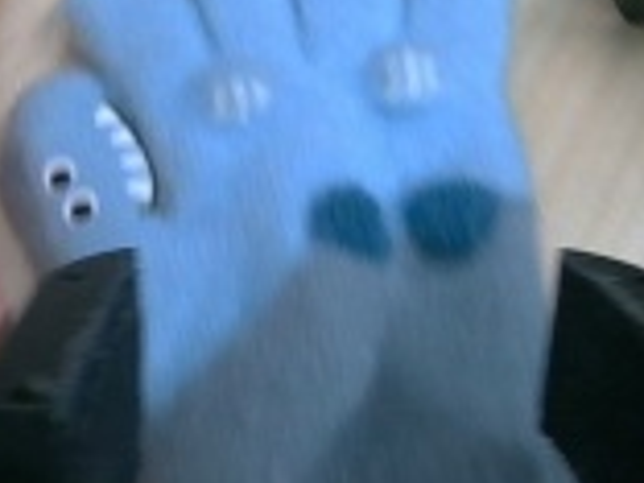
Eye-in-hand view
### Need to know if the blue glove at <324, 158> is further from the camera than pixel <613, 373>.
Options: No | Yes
Yes

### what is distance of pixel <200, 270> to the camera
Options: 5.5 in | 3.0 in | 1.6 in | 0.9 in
5.5 in

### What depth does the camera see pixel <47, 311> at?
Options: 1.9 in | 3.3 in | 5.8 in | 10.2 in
3.3 in

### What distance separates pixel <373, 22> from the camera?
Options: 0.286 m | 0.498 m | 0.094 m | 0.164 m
0.164 m

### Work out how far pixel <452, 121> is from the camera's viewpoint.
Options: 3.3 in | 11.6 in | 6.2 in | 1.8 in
6.2 in

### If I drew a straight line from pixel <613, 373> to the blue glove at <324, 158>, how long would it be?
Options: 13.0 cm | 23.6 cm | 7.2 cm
7.2 cm

